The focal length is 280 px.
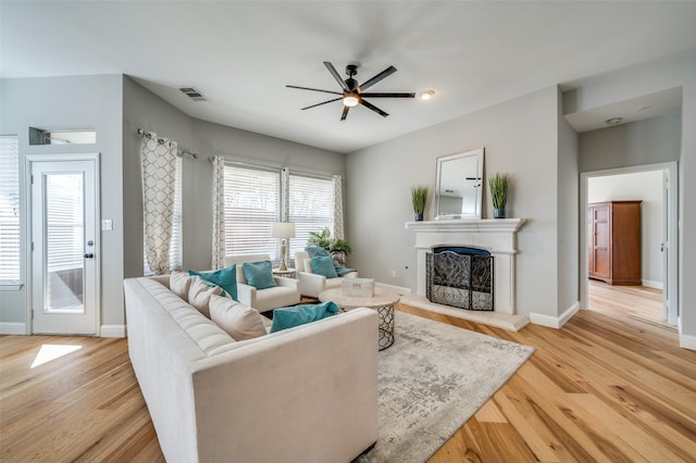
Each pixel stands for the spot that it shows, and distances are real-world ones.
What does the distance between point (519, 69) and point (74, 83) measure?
495 cm

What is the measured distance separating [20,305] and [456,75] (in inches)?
221

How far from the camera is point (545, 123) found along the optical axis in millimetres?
3389

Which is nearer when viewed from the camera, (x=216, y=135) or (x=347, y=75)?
(x=347, y=75)

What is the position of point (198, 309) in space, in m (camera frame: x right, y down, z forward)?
(-0.97, 0.50, 1.78)

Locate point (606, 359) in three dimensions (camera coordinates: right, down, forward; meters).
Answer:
(2.44, 1.21, 2.60)

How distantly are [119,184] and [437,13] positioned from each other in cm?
361

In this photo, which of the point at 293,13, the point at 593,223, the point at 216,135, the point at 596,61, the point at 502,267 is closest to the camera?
the point at 293,13

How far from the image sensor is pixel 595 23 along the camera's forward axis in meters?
2.30

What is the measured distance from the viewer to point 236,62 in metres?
2.83

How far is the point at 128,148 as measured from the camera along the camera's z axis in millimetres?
3178

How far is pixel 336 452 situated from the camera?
51.5 inches

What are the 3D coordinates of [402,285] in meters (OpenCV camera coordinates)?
(1.03, 1.01, 5.15)

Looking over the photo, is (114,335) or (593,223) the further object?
(593,223)

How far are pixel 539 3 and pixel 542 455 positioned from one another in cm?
305

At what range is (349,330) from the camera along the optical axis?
133cm

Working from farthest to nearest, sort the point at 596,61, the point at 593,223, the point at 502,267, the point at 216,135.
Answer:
1. the point at 593,223
2. the point at 216,135
3. the point at 502,267
4. the point at 596,61

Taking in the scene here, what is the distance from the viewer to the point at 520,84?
130 inches

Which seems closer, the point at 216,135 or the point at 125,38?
the point at 125,38

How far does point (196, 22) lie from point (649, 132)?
5334mm

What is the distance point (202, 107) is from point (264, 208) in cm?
185

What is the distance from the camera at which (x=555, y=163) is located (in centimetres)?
333

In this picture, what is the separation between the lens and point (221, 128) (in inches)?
179
